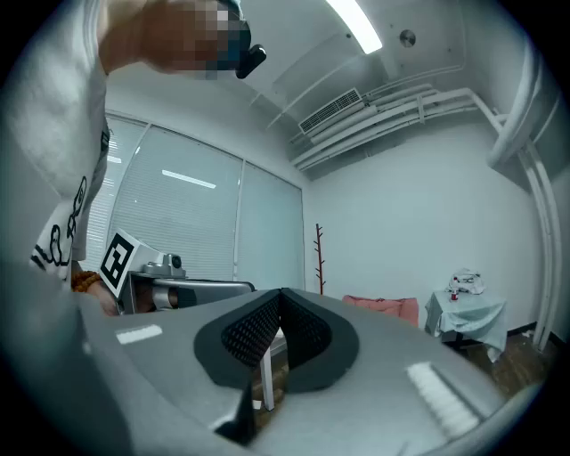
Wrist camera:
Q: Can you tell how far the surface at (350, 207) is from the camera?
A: 1.83 m
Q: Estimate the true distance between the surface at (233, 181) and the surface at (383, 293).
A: 2.18 m
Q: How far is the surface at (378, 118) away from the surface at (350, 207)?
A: 1.23 m
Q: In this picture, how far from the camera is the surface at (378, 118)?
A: 1.14 m
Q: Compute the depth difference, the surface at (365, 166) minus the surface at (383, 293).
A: 0.41 m
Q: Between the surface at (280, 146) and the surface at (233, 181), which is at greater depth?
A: the surface at (280, 146)
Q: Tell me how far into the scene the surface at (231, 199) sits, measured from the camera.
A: 1.30 m
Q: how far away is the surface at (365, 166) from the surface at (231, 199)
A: 1.90 m
